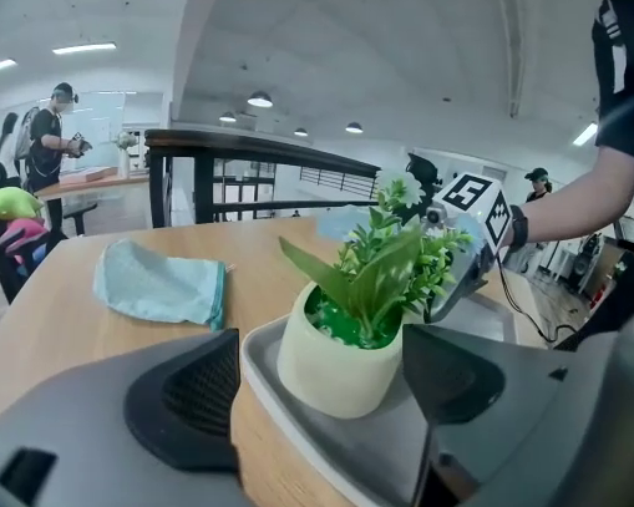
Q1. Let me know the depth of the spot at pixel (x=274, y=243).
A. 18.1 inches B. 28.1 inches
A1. A.

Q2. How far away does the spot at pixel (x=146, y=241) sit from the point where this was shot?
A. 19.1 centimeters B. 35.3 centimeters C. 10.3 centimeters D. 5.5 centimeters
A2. B.

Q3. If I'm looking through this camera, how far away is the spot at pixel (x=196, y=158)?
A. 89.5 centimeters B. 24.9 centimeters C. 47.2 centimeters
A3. C.

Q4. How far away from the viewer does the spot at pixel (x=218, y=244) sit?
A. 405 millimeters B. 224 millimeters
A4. A.

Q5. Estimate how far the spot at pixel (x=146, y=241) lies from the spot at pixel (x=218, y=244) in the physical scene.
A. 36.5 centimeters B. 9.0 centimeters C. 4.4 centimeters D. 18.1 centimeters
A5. D.

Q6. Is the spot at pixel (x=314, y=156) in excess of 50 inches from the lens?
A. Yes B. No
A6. B.

